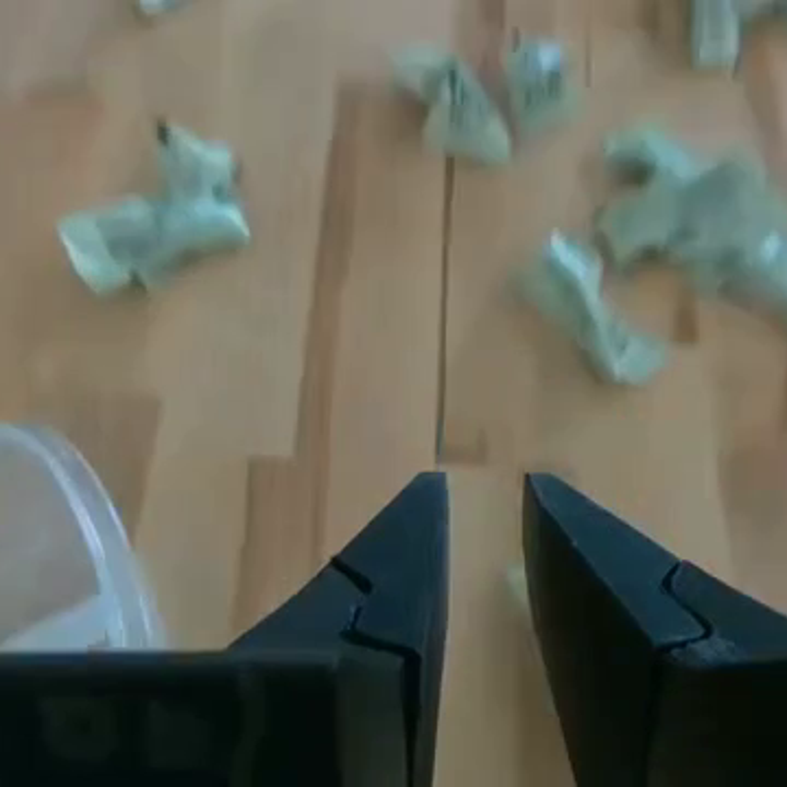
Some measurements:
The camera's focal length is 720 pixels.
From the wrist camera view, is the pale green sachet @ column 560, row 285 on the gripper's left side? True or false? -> False.
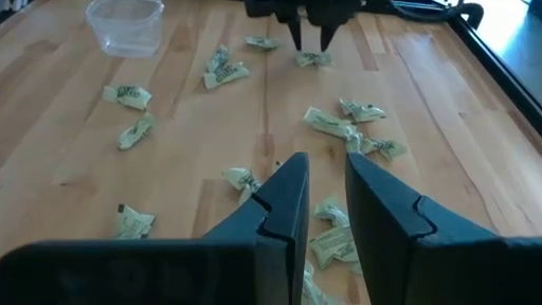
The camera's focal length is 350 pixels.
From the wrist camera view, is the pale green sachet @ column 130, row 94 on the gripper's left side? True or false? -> True.
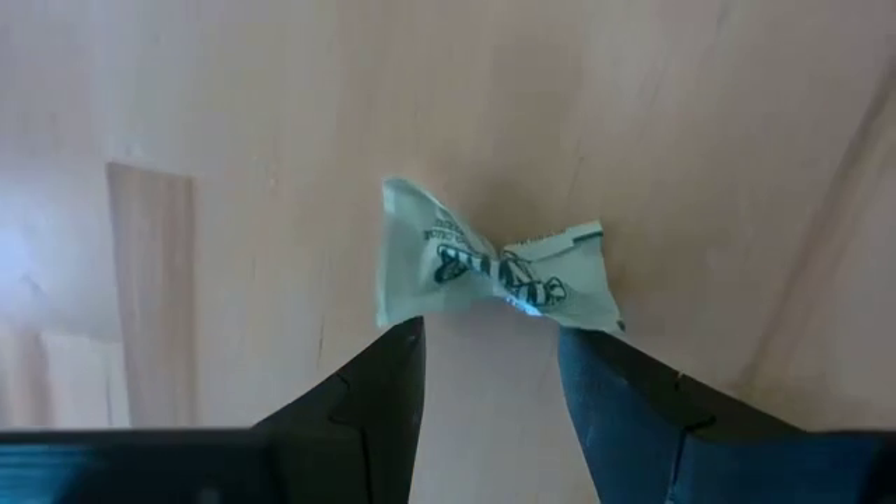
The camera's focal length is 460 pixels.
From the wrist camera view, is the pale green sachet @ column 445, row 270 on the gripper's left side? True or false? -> True.
